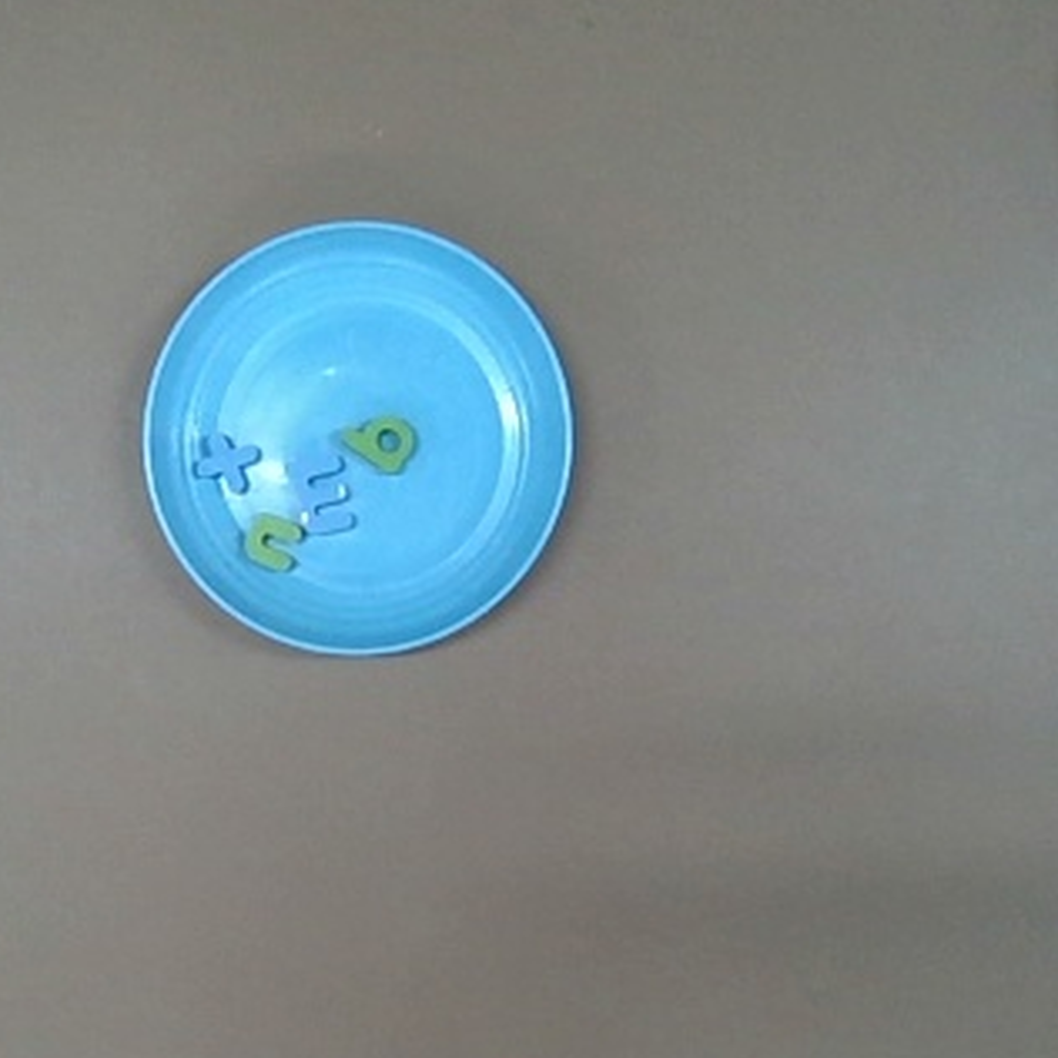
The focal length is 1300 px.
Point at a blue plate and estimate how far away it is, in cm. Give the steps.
Pixel: (353, 420)
Endpoints: (205, 590), (511, 285)
Size in pixels = sqrt((511 - 205)^2 + (590 - 285)^2) = 432 px
Physical size: about 20.0 cm
Distance from the camera = focal length * physical size / size in pixels = 1300 * 20.0 / 432 = 60.2 cm
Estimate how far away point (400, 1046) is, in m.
0.66
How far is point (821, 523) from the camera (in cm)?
62.6
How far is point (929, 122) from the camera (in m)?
0.61
